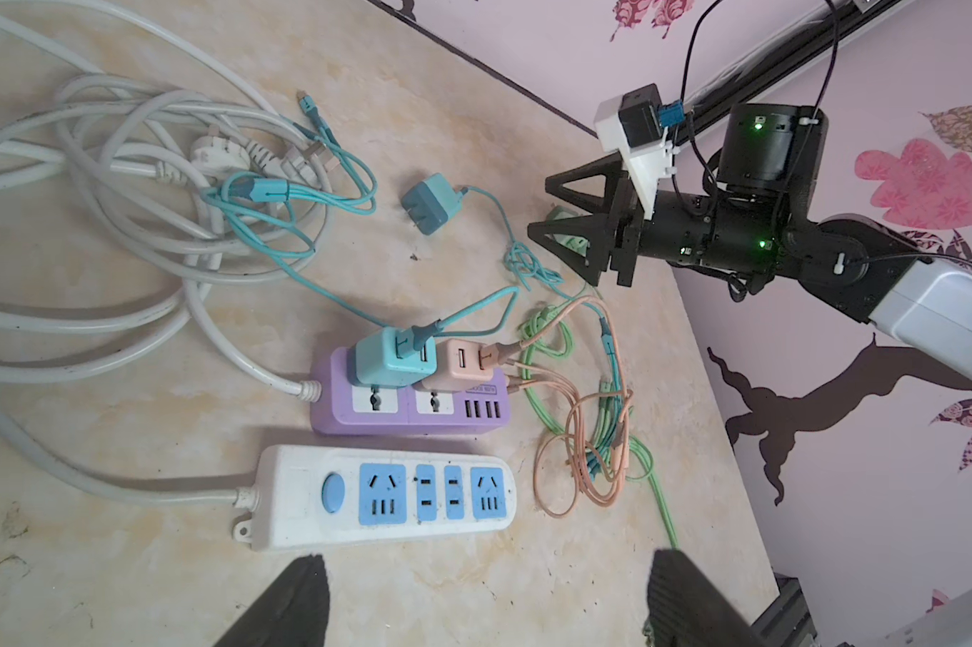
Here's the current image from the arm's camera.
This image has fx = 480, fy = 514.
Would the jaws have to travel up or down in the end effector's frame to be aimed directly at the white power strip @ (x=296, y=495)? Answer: down
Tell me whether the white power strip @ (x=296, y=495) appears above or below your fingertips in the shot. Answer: above
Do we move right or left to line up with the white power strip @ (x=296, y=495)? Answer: left
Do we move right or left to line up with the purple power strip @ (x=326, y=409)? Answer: left
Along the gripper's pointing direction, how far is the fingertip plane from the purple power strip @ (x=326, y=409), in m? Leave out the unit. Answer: 0.183
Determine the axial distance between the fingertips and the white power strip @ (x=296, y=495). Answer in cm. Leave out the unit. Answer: 13.4
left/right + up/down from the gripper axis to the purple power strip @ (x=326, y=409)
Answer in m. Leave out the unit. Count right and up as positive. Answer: [-0.097, -0.100]
